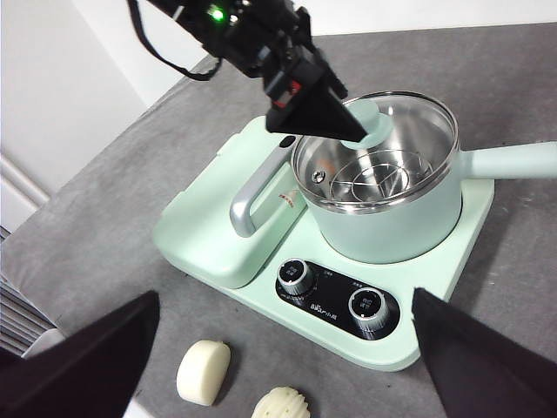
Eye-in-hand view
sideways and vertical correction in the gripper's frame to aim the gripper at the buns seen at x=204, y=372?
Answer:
You'd move 8 centimetres to the left and 23 centimetres down.
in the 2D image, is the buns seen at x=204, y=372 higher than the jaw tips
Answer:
No.
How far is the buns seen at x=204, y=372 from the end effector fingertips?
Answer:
It measures 32 centimetres.
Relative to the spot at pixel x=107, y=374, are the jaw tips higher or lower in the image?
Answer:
In the image, the jaw tips appear higher than the spot at pixel x=107, y=374.
